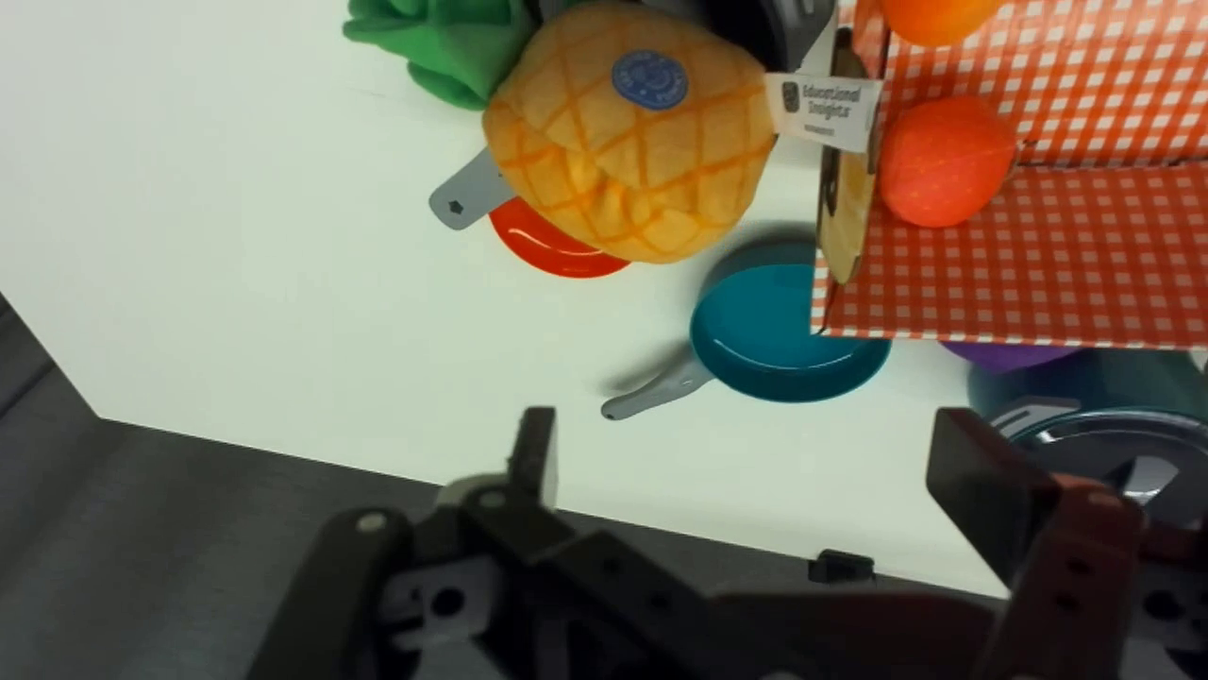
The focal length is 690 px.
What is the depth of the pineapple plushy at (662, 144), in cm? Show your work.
Actual size ~ 8.9 cm
Edge pixels: (513, 70), (754, 191)
Apparent size = sqrt((754 - 513)**2 + (191 - 70)**2) = 270 px
Depth = focal length * actual size / apparent size = 690 * 8.9 / 270 = 22.7 cm
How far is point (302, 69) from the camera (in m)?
0.375
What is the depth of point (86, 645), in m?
1.118
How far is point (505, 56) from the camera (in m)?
0.236
